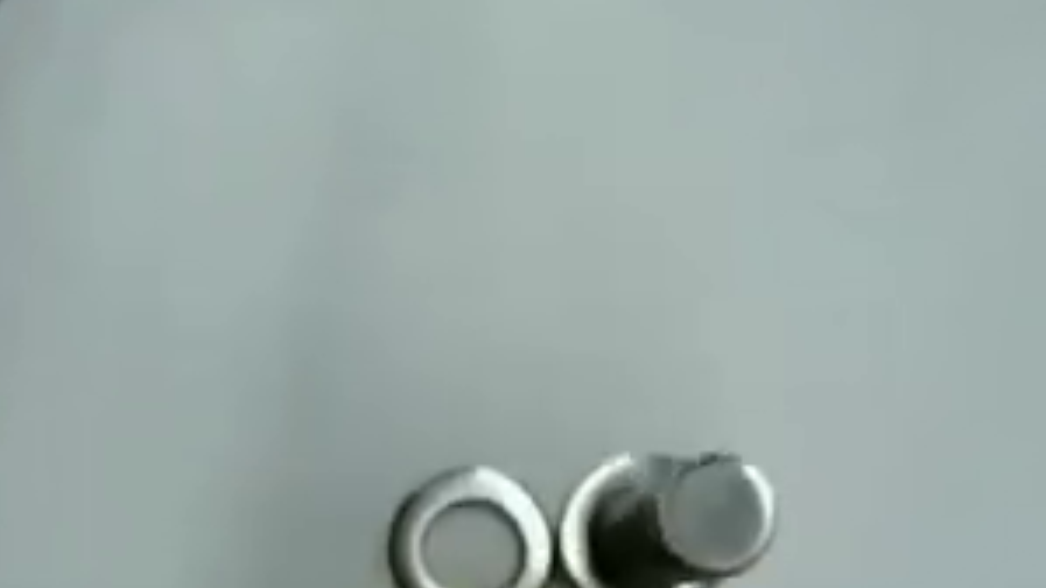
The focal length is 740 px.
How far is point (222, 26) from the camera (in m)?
0.21
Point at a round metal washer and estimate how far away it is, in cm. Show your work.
Location: (470, 488)
Endpoints: (390, 547), (550, 547)
Span in the image = 550 - 390 = 160 px
True span: about 3.5 cm
Distance = focal length * true span / span in the image = 740 * 3.5 / 160 = 16.2 cm
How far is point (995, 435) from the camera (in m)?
0.17
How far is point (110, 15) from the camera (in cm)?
21.1
